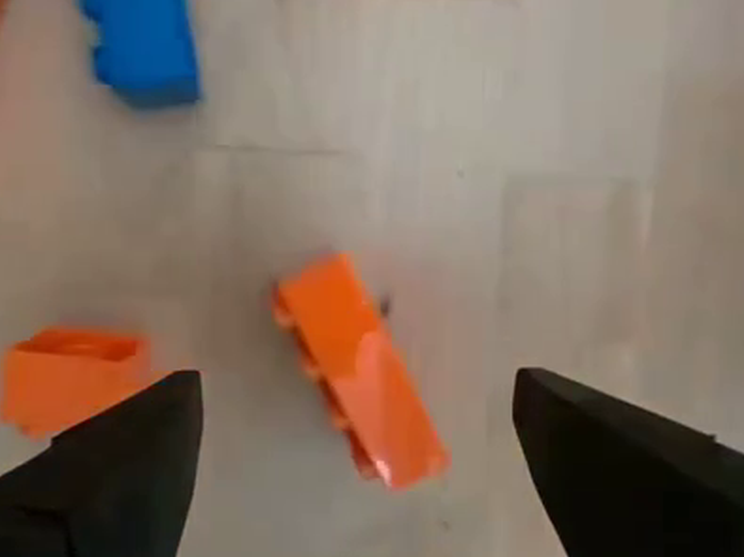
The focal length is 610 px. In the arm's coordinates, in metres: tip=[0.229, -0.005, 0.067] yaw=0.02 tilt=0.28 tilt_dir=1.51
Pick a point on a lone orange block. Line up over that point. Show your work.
Lone orange block: at (356, 373)
Going straight down, the gripper lands at: (343, 350)
Offset right in the image ~ 0.004 m
Offset up in the image ~ -0.006 m
Image right, in the arm's axes = (cos(yaw), sin(yaw)) = (cos(0.02), sin(0.02)) = (1.000, 0.020)
Image up, in the arm's axes = (-sin(yaw), cos(yaw)) = (-0.020, 1.000)
Move = offset right * image right + offset up * image up = 0.004 * (1.000, 0.020) + (-0.006) * (-0.020, 1.000) = (0.004, -0.006) m
Target = tip + move = (0.229, -0.005) + (0.004, -0.006) = (0.233, -0.011) m
Distance to move = sqrt(0.004**2 + (-0.006)**2) = 0.007 m
Lined up already (within 0.02 m)? 0.007 < 0.02, so yes
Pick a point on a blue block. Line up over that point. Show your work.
Blue block: at (136, 25)
Going straight down, the gripper lands at: (343, 350)
Offset right in the image ~ -0.049 m
Offset up in the image ~ 0.078 m
Image right, in the arm's axes = (cos(yaw), sin(yaw)) = (cos(0.02), sin(0.02)) = (1.000, 0.020)
Image up, in the arm's axes = (-sin(yaw), cos(yaw)) = (-0.020, 1.000)
Move = offset right * image right + offset up * image up = -0.049 * (1.000, 0.020) + 0.078 * (-0.020, 1.000) = (-0.051, 0.077) m
Target = tip + move = (0.229, -0.005) + (-0.051, 0.077) = (0.178, 0.072) m
Distance to move = sqrt((-0.051)**2 + 0.077**2) = 0.092 m
Lined up already (within 0.02 m)? 0.092 >= 0.02, so no
